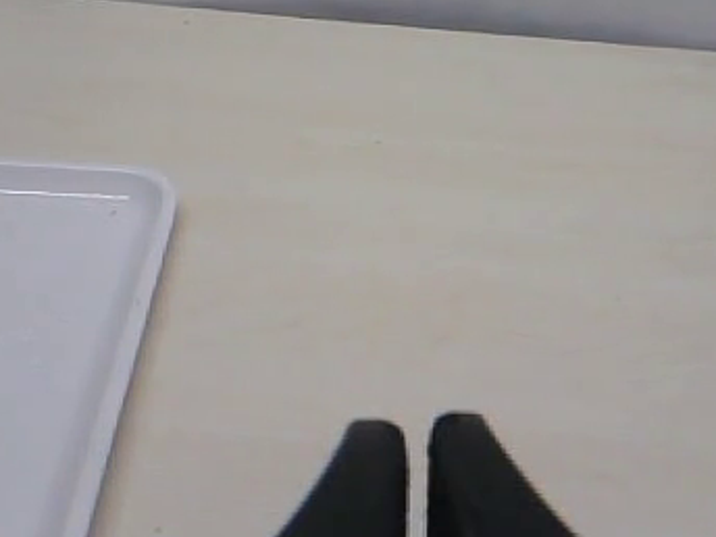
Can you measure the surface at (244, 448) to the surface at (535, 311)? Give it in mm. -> The distance is about 149 mm.
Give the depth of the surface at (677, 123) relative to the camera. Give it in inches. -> 23.9 in or so.
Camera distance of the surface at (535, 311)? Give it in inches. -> Approximately 17.7 in.
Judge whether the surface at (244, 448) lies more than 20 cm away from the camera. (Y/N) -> Y
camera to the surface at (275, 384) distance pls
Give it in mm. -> Approximately 401 mm.
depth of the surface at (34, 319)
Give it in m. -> I'd estimate 0.423 m.
